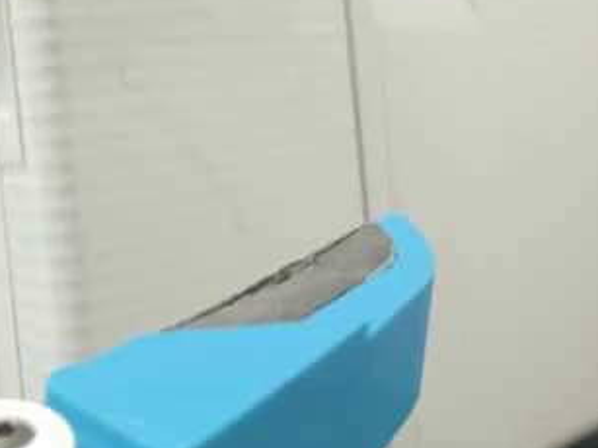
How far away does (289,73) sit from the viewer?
0.937ft

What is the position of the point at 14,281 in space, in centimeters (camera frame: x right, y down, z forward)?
(-9.5, 1.9, 28.7)

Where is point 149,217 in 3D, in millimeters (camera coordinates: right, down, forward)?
(-47, -2, 265)

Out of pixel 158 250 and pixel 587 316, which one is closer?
pixel 158 250

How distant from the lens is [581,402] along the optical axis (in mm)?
393

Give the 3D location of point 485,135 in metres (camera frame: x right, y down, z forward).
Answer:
(0.075, -0.036, 0.342)

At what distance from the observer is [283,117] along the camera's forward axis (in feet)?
0.940

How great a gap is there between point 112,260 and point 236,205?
4.4 cm

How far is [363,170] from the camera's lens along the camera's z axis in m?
0.309

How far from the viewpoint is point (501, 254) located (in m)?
0.354

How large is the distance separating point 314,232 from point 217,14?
84 millimetres

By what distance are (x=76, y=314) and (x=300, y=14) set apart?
0.123 meters

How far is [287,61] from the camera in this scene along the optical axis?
284 millimetres

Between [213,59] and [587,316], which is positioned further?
[587,316]

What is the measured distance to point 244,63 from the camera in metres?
0.275

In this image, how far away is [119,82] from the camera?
253 millimetres

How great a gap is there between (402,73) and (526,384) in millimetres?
148

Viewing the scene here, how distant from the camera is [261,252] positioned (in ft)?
0.949

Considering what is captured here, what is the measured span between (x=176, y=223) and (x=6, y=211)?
5.8 centimetres

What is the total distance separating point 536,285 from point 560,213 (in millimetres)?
33

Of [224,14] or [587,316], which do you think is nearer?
[224,14]
